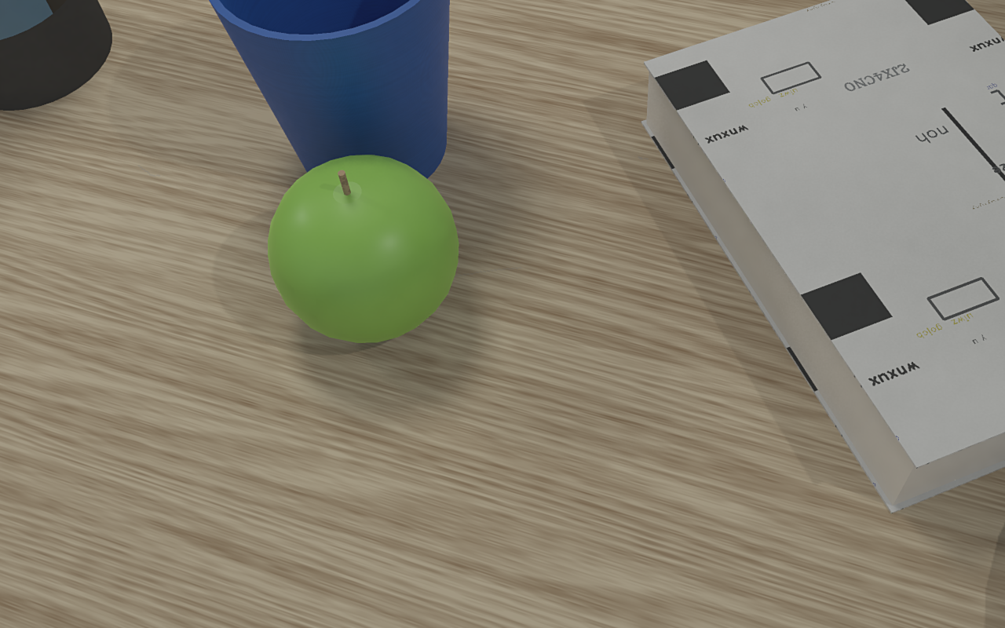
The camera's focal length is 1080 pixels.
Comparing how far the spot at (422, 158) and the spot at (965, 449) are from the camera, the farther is the spot at (422, 158).
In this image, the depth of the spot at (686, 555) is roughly 14 in.
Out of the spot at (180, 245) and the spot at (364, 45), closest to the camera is the spot at (364, 45).
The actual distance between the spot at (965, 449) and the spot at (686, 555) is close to 4 in.
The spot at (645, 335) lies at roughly 16 in from the camera.
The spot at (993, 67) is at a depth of 17 in.
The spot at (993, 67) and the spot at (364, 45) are 10 in apart.
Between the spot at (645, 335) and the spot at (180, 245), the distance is 8 in.
